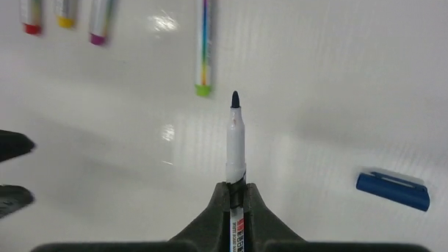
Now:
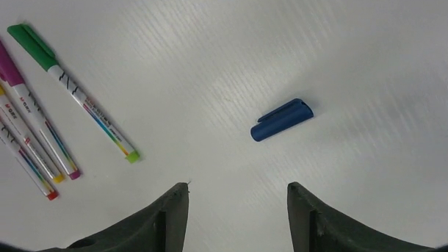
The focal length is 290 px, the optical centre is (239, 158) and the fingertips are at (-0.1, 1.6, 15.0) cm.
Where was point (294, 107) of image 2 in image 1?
[417, 193]
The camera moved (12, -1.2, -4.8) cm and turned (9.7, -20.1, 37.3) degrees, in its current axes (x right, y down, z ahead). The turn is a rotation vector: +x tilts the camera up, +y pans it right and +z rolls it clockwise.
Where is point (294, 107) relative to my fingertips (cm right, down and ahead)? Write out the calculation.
In image 1: (417, 193)
Lens distortion: small
With the camera's turn undone = (417, 193) rotated by (-9.7, 20.1, -37.3) degrees = (592, 63)
Shift in x = 592 - 294 = 298 px
Pixels from centre = 592 - 239 = 353 px
Depth = (focal length × move right - pixels from centre × move ahead) / shift = (290 × 12 - 353 × (-4.8)) / 298 = (3480 - (-1694.4)) / 298 = 5174.4 / 298 = 17.4 cm
Right of the camera = (x - centre x) × depth / focal length = (294 - 239) × 17.4 / 290 = 3.3 cm
Down from the camera = (y - centre y) × depth / focal length = (107 - 158) × 17.4 / 290 = -3.1 cm
From the fingertips = (right, down, depth) - fingertips = (3.3, -3.1, 17.4) - (-0.1, 1.6, 15.0) = (3.4, -4.7, 2.4) cm
Would closing now pinch that exact spot? no
